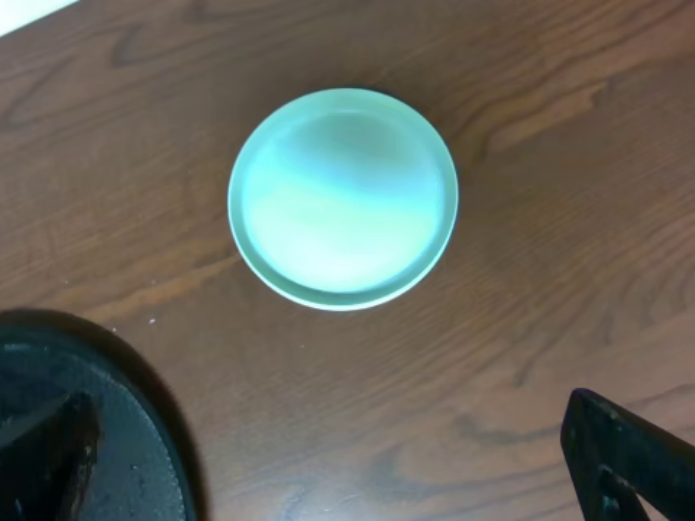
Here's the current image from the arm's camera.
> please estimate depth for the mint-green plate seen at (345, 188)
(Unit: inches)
15.8 in.
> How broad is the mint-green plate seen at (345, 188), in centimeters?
18.8 cm.
